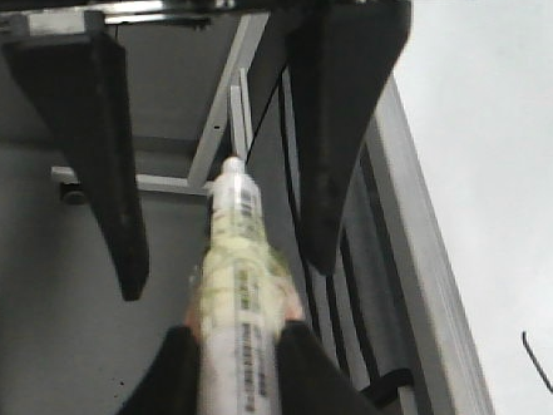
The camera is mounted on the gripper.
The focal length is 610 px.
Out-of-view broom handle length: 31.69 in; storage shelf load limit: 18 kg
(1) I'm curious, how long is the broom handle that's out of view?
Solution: 31.69 in
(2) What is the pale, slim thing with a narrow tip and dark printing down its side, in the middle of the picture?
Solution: It looks like a white marker or a similar slim tube.
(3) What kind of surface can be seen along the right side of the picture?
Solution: It is a plain, whitish flat surface with a pale grey edge.
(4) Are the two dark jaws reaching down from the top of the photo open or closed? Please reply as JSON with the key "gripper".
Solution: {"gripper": "open"}
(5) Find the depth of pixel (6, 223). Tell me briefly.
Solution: 1172 millimetres.
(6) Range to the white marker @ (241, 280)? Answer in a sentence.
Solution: I'd estimate 121 millimetres.
